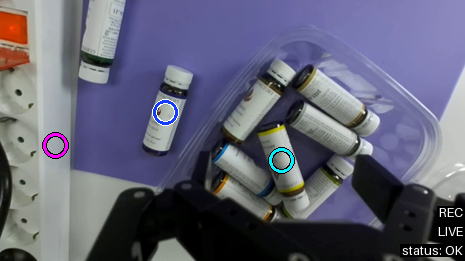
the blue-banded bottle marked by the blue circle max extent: 7.9 cm.
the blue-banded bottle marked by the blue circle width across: 2.3 cm.
